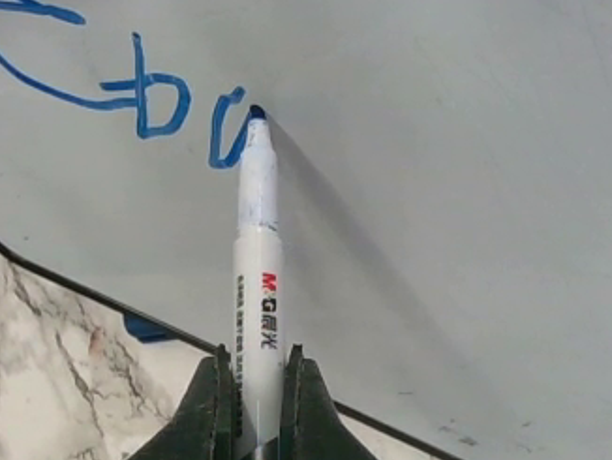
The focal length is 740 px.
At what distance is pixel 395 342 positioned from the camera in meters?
0.214

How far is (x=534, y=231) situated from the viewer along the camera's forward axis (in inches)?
6.42

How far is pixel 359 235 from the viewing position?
185mm

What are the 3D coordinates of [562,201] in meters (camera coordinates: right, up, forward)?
(0.053, 0.006, 0.155)

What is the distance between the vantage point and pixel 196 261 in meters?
0.220

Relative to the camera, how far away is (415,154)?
160 mm

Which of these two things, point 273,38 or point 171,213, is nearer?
point 273,38

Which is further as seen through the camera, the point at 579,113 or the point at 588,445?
the point at 588,445

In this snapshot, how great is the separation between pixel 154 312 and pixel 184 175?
0.246ft

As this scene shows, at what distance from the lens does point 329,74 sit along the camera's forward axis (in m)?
0.153

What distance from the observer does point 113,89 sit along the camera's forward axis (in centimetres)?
17.9

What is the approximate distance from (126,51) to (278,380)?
87 mm

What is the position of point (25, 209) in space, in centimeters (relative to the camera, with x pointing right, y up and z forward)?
(-8.9, 0.6, 23.2)

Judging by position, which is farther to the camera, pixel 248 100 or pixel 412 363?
pixel 412 363

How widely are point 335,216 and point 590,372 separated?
3.11 inches

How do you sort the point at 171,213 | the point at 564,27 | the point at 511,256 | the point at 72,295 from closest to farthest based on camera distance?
the point at 564,27, the point at 511,256, the point at 171,213, the point at 72,295

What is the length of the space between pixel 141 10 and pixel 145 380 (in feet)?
0.592

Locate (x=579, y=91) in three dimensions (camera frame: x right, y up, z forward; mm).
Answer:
(49, 25, 135)

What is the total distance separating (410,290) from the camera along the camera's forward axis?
0.193m

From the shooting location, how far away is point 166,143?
7.34 inches

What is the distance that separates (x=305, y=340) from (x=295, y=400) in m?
0.118

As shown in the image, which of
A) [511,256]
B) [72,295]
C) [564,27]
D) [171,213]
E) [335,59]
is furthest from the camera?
[72,295]

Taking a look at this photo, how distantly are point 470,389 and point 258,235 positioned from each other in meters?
0.107
